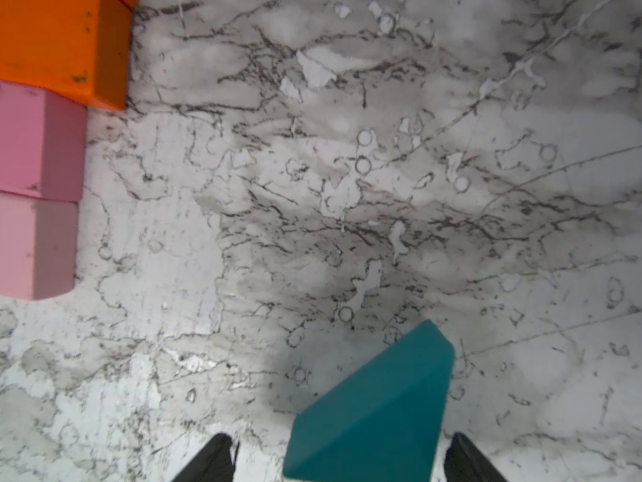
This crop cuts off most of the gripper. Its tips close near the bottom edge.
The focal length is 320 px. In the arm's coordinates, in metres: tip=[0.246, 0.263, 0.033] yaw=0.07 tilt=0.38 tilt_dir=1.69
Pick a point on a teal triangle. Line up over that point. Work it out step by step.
Teal triangle: pixel (363, 440)
Spot straight below the gripper: (345, 459)
Error right in the image: about 0.005 m
Error up in the image: about 0.010 m
Image right, in the arm's axes = (cos(yaw), sin(yaw)) = (cos(0.07), sin(0.07)) = (0.998, 0.070)
Image up, in the arm's axes = (-sin(yaw), cos(yaw)) = (-0.070, 0.998)
Move = error right * image right + error up * image up = 0.005 * (0.998, 0.070) + 0.010 * (-0.070, 0.998) = (0.004, 0.010) m
Target = tip + move = (0.246, 0.263) + (0.004, 0.010) = (0.250, 0.273) m
Distance to move = sqrt(0.004^2 + 0.010^2) = 0.011 m
Already lined up (within 0.02 m)? 0.011 < 0.02, so yes
